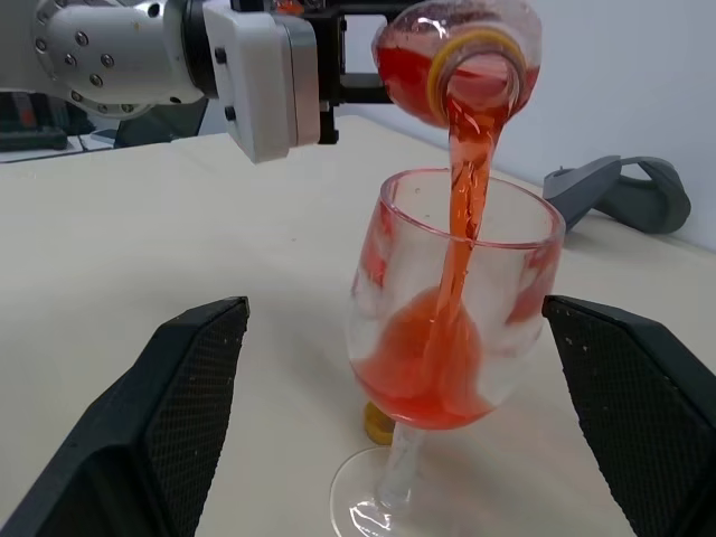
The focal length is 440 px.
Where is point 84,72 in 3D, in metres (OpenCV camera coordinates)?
(-0.129, -0.095, 0.210)

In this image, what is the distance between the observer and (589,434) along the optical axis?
8.5cm

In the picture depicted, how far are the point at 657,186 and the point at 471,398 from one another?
0.500 metres

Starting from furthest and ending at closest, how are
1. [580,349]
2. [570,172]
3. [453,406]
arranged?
[570,172] > [453,406] > [580,349]

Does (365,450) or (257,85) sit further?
(365,450)

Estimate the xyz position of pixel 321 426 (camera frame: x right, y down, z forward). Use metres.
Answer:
(-0.019, 0.095, 0.266)

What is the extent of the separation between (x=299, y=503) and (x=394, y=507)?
0.049m

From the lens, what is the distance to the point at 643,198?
53.7 centimetres

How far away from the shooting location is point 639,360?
0.070 metres

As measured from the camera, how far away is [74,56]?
8.15 inches

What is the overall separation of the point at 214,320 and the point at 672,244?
63.0 cm

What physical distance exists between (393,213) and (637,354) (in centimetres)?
9.0

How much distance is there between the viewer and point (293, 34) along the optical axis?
163 millimetres

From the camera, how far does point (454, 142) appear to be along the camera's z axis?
0.510ft

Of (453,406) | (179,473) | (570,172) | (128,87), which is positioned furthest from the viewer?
(570,172)

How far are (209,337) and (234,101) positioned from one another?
0.136m

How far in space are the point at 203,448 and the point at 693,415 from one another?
0.074 meters

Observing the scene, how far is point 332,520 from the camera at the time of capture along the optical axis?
0.221 metres

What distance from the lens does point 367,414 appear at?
264 millimetres

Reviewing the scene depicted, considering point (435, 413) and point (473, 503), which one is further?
point (473, 503)

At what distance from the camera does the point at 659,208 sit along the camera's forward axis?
1.733 ft

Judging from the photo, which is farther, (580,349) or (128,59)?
(128,59)

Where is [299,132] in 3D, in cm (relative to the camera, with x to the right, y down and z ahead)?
(-2.2, -5.7, 18.5)
